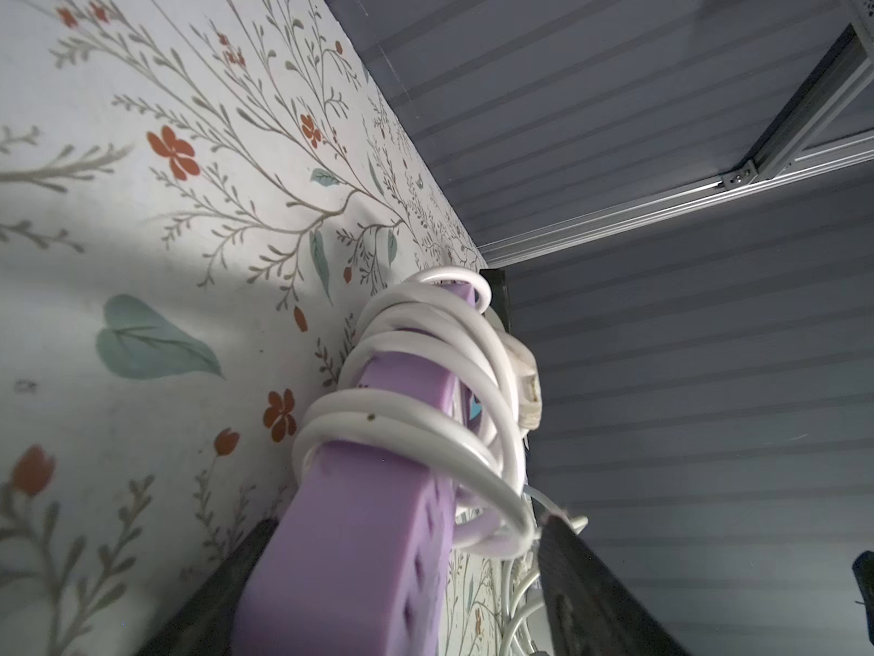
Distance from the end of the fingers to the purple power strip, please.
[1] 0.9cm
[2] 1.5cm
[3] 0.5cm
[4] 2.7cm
[4]
